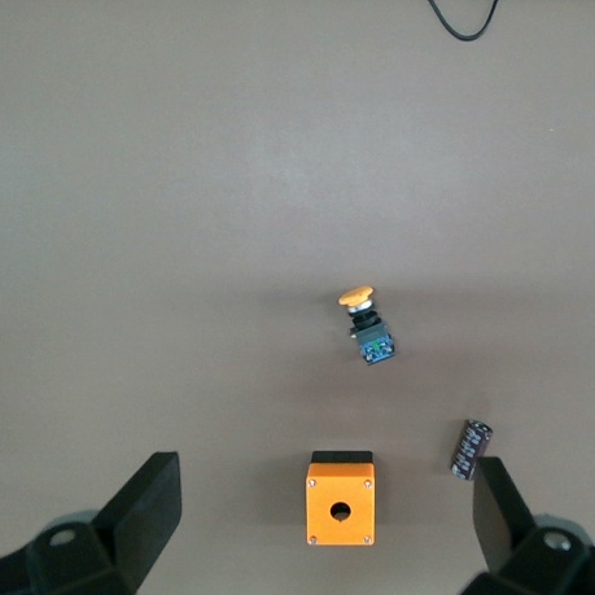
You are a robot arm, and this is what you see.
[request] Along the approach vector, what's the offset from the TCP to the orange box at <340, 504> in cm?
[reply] approximately 35.1cm
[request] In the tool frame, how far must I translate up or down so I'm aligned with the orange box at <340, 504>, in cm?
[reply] down by 21.8cm
